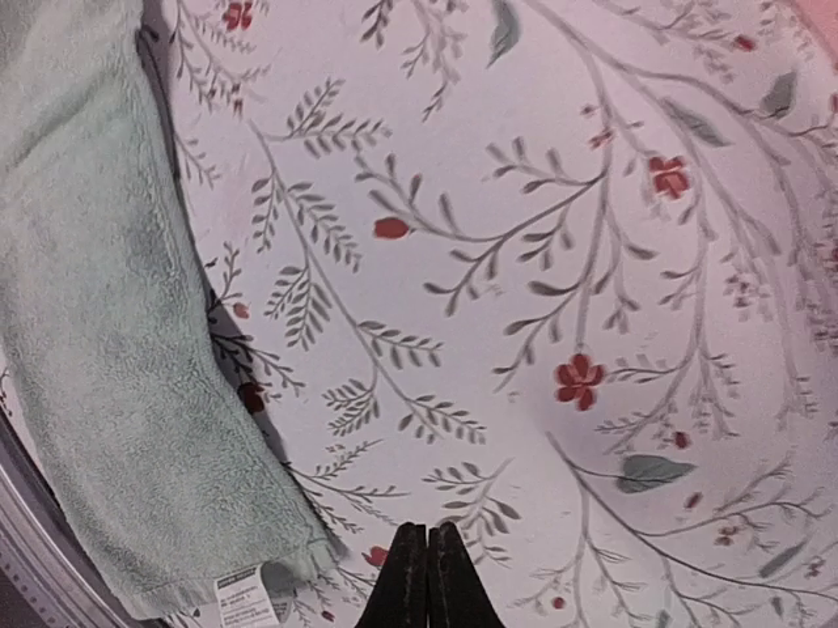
How should I move, left or right, to get my gripper in line with the towel at (173, 491)? left
How much distance separates the camera from the small white label? (Unit: inches) No need to be exact. 6
Give me the side offset to the ribbed hem, measured from the fingertips. (Unit: inches) No need to be exact. left by 2
Is the small white label to the gripper's left or to its right? left
With 0.8 inches more along my pointing direction, would I still be short of the ribbed hem? yes
